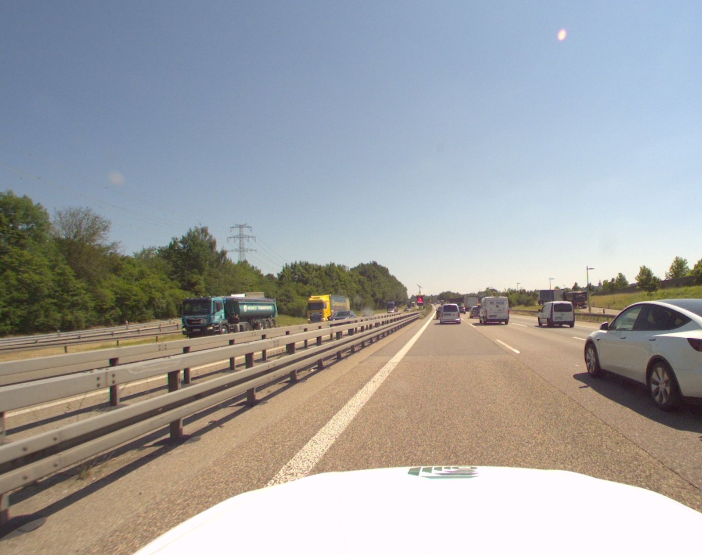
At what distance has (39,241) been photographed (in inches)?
2034

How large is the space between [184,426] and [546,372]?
7.22m

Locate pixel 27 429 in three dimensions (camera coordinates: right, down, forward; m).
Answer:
(-4.48, 2.18, 7.07)

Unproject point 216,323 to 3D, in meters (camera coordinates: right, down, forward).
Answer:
(-9.13, 3.35, 33.10)

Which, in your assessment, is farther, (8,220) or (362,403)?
(8,220)

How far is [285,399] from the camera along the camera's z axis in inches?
296

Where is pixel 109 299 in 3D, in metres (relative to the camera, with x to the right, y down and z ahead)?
(-27.35, 2.78, 57.09)

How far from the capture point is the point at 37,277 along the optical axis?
4788cm

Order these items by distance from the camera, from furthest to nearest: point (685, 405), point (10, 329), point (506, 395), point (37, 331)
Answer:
point (37, 331) > point (10, 329) > point (506, 395) > point (685, 405)

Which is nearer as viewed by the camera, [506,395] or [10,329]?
[506,395]

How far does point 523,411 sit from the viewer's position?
5.61 metres

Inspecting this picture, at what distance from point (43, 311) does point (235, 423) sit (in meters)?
51.3

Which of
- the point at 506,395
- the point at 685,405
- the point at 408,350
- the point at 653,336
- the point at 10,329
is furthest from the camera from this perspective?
the point at 10,329

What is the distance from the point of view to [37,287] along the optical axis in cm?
4764

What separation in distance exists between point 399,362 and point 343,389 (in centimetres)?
389

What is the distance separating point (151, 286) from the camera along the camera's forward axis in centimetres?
6919

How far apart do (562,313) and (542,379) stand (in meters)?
20.0

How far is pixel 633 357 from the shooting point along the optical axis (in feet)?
20.2

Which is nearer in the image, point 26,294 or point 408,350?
point 408,350

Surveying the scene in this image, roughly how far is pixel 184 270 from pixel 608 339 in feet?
289

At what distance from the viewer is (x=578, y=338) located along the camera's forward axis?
690 inches

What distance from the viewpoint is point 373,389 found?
798 cm

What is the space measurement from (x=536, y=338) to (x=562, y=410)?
1398 cm
